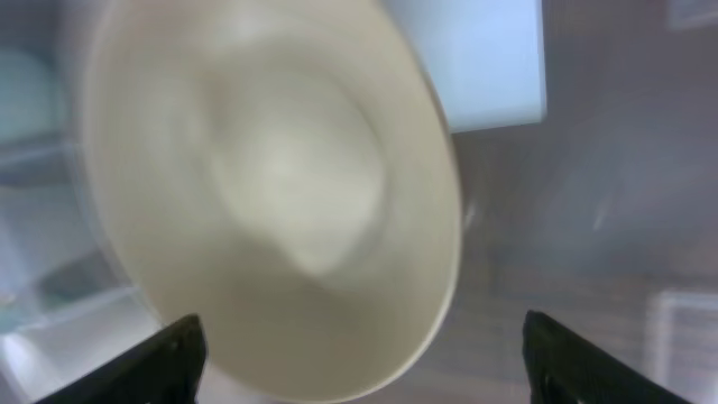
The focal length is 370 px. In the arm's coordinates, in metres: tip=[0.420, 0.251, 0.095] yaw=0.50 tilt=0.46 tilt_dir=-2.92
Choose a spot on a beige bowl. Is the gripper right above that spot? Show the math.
Beige bowl: at (270, 191)
Spot straight below the gripper: (441, 217)
Gap right in the image: about -0.090 m
Gap up in the image: about 0.006 m
Image right, in the arm's axes = (cos(yaw), sin(yaw)) = (cos(0.50), sin(0.50)) = (0.878, 0.479)
Image up, in the arm's axes = (-sin(yaw), cos(yaw)) = (-0.479, 0.878)
Move = gap right * image right + gap up * image up = -0.090 * (0.878, 0.479) + 0.006 * (-0.479, 0.878) = (-0.082, -0.038) m
New position = tip + move = (0.420, 0.251) + (-0.082, -0.038) = (0.338, 0.213) m
Length of the move = sqrt((-0.082)^2 + (-0.038)^2) = 0.090 m
Lined up (within 0.02 m)? 0.090 >= 0.02, so no
